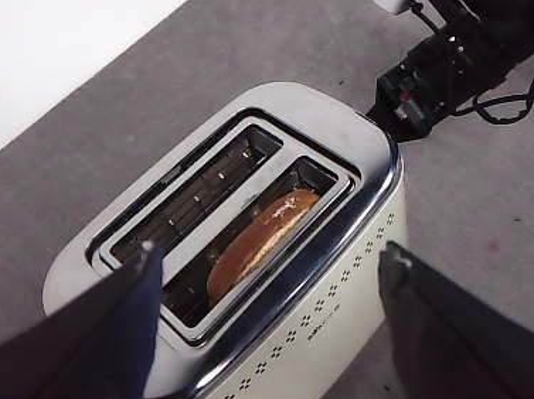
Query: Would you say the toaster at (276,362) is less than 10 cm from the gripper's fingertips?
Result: No.
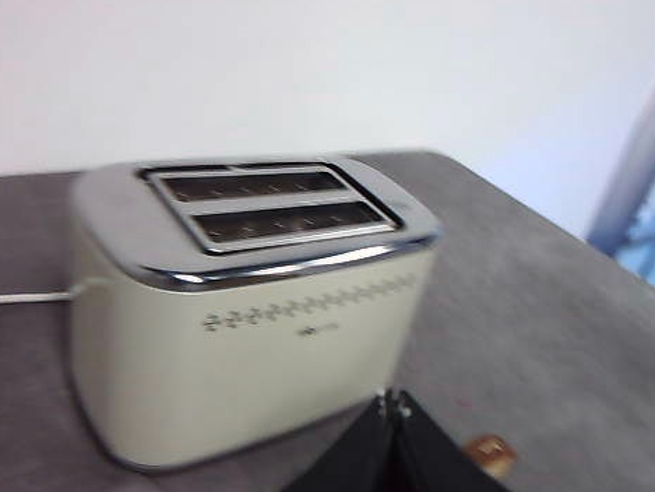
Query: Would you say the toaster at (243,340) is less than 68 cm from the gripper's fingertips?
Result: Yes.
